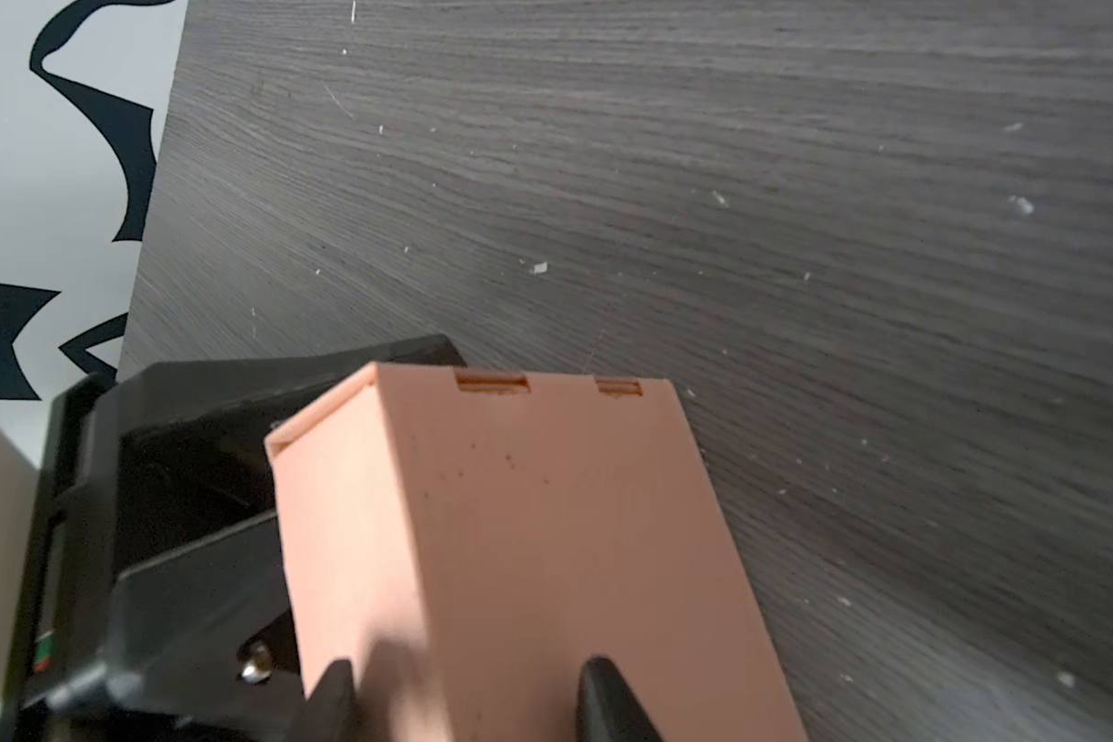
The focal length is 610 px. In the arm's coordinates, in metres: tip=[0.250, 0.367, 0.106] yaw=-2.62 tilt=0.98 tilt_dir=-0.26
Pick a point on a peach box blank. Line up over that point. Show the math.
Peach box blank: pixel (508, 536)
Spot straight below the gripper: (466, 689)
Gap right in the image ≈ 0.003 m
Gap up in the image ≈ 0.020 m
Image right, in the arm's axes = (cos(yaw), sin(yaw)) = (cos(-2.62), sin(-2.62)) = (-0.867, -0.498)
Image up, in the arm's axes = (-sin(yaw), cos(yaw)) = (0.498, -0.867)
Move = gap right × image right + gap up × image up = 0.003 × (-0.867, -0.498) + 0.020 × (0.498, -0.867) = (0.007, -0.019) m
Target = tip + move = (0.250, 0.367) + (0.007, -0.019) = (0.257, 0.348) m
Length of the move = √(0.007² + (-0.019)²) = 0.02025 m
Lined up already (within 0.02 m)? 0.02025 ≥ 0.02, so no
